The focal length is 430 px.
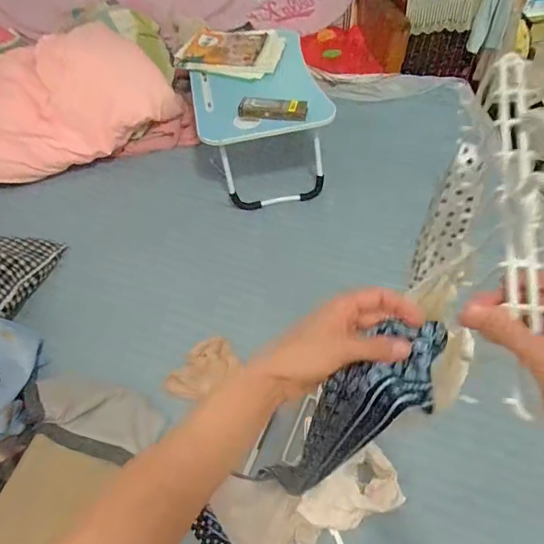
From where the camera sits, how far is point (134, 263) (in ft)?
5.161

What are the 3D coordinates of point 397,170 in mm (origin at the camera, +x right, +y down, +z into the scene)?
(358, -291, 1239)

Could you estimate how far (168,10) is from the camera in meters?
1.970

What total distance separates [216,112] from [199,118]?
57 mm

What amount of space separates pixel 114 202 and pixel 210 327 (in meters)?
0.562

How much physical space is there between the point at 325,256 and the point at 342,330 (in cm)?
103.5

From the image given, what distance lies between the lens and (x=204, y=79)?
54.82 inches

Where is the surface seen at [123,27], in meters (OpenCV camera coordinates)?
(-0.638, -1.047, 1.858)

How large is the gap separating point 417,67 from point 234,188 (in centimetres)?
99.7

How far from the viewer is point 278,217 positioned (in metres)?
1.407

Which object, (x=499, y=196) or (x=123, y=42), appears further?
(x=123, y=42)

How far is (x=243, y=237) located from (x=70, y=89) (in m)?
0.744

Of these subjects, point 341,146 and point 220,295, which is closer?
point 341,146

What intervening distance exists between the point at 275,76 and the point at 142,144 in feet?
1.656

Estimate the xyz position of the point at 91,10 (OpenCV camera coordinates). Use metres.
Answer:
(-0.781, -1.131, 1.875)

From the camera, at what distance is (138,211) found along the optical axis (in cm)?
154.2

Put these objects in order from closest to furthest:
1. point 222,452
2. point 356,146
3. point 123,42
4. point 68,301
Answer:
point 222,452 → point 356,146 → point 123,42 → point 68,301

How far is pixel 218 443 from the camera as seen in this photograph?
0.348 metres

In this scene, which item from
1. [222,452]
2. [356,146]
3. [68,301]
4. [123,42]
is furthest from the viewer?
[68,301]

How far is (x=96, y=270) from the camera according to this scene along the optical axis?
157.8cm

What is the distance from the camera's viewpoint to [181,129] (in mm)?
1526

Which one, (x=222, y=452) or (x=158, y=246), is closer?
(x=222, y=452)

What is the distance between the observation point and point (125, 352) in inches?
60.69
